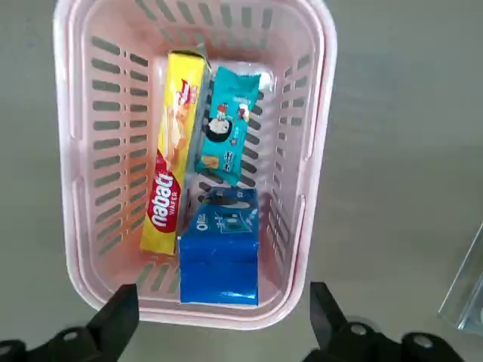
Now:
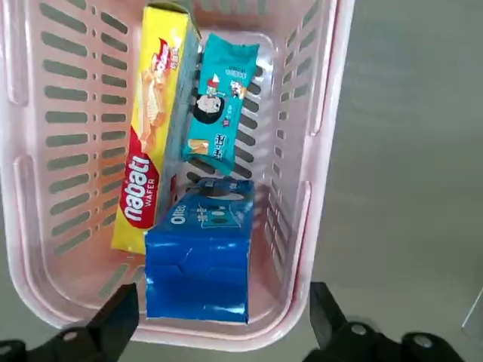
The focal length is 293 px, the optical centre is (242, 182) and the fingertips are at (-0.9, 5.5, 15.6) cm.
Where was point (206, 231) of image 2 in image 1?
[225, 236]
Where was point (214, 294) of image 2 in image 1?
[231, 284]
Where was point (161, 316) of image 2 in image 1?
[190, 301]
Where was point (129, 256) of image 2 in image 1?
[154, 255]
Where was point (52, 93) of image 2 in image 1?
[97, 127]
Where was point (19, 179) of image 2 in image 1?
[76, 196]
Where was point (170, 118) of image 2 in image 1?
[190, 142]
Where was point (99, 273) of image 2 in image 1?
[132, 269]
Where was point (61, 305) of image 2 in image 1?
[106, 295]
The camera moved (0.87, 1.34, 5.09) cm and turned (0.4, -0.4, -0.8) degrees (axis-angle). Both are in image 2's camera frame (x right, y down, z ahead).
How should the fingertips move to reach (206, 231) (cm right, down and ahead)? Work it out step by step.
Match in image 1: (225, 236)
Lens distortion: small
With the camera's turn undone = (225, 236) rotated by (-0.4, 0.4, 0.8) degrees = (226, 238)
Parallax in x = 226 - 206 = 20 px
Pixels from centre = 226 - 242 = -16 px
Depth = (focal length × move right - pixels from centre × move ahead) / parallax = (293 × 0.87 - (-16) × 5.09) / 20 = (254.91 - (-81.44)) / 20 = 336.35 / 20 = 16.8 cm
Right of the camera = (x - centre x) × depth / focal length = (206 - 242) × 16.8 / 293 = -2.1 cm
Down from the camera = (y - centre y) × depth / focal length = (231 - 182) × 16.8 / 293 = 2.8 cm
Offset = (right, down, depth) - fingertips = (-2.1, 2.8, 16.8) - (-0.9, 5.5, 15.6) = (-1.2, -2.7, 1.2) cm
Between the fingers? no
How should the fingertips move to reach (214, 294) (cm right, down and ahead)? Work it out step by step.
Match in image 1: (231, 284)
Lens distortion: small
With the camera's turn undone = (231, 284) rotated by (-0.4, 0.4, 0.8) degrees = (232, 286)
Parallax in x = 232 - 214 = 18 px
Pixels from centre = 232 - 242 = -10 px
Depth = (focal length × move right - pixels from centre × move ahead) / parallax = (293 × 0.87 - (-10) × 5.09) / 18 = (254.91 - (-50.9)) / 18 = 305.81 / 18 = 17.0 cm
Right of the camera = (x - centre x) × depth / focal length = (214 - 242) × 17.0 / 293 = -1.6 cm
Down from the camera = (y - centre y) × depth / focal length = (294 - 182) × 17.0 / 293 = 6.5 cm
Offset = (right, down, depth) - fingertips = (-1.6, 6.5, 17.0) - (-0.9, 5.5, 15.6) = (-0.7, 1.0, 1.4) cm
Between the fingers? maybe
